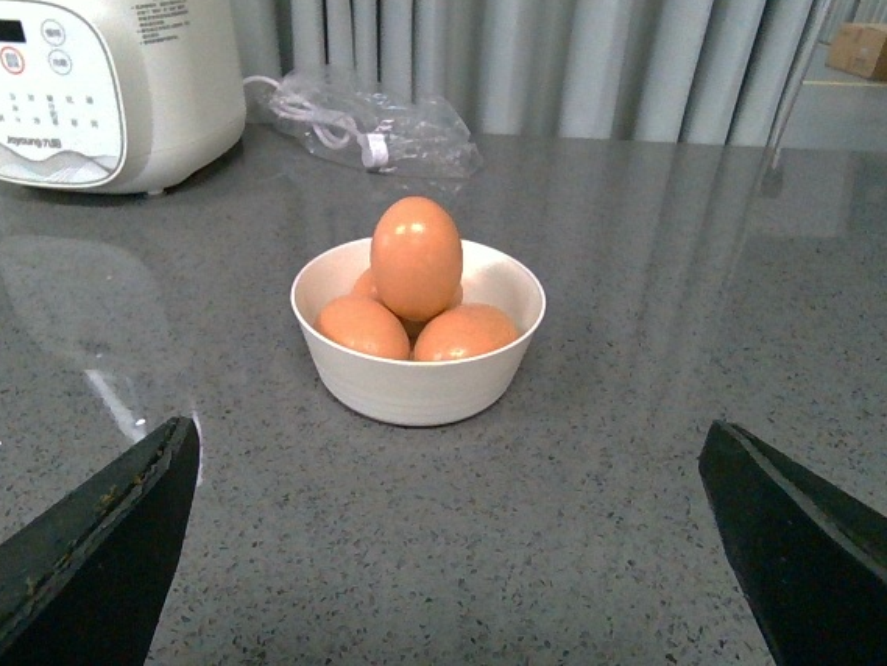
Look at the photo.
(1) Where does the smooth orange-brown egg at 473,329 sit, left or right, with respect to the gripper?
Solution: From what I can see, right.
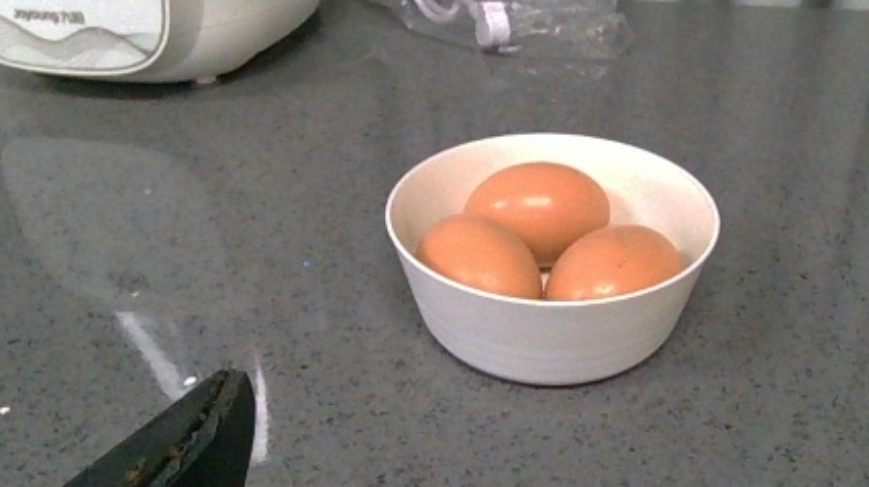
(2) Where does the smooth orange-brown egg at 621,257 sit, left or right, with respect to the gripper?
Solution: From what I can see, right.
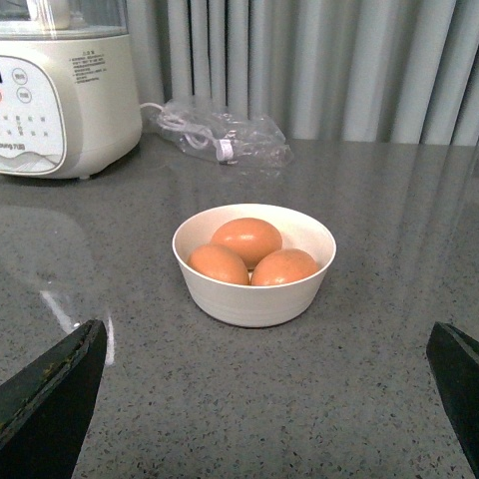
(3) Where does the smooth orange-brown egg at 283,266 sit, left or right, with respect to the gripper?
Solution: From what I can see, right.
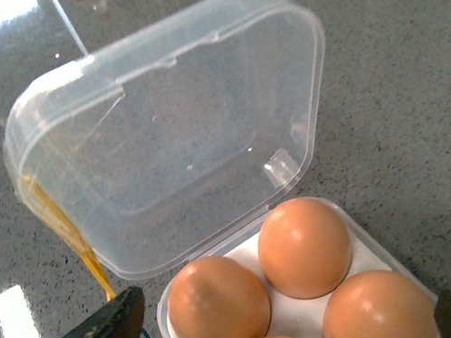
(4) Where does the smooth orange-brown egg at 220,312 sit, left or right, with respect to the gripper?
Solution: From what I can see, left.
